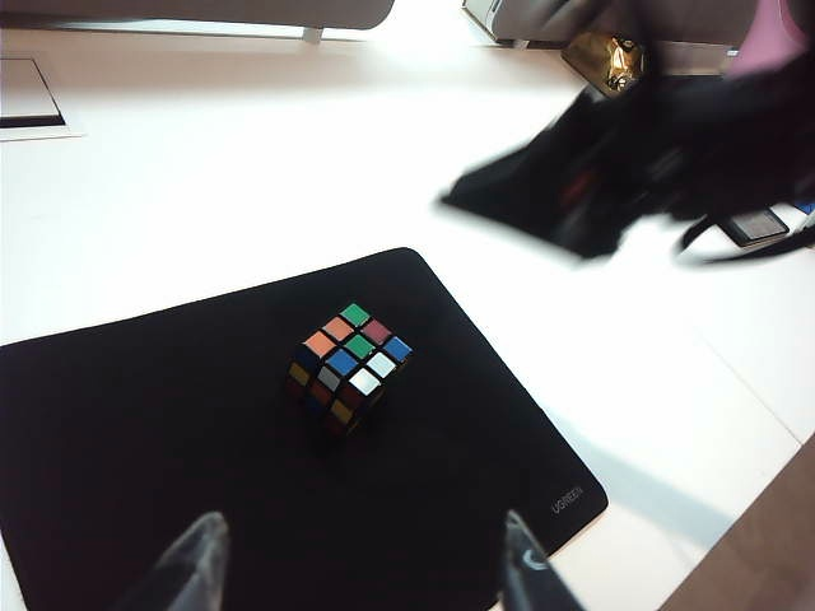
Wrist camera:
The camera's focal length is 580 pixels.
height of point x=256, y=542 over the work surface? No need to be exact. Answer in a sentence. Relative to the work surface, the height of point x=256, y=542 is 0.00m.
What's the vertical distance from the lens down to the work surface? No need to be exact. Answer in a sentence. The camera is 0.36m above the work surface.
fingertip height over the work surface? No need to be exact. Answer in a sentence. The tool tip's height over the work surface is 0.27m.
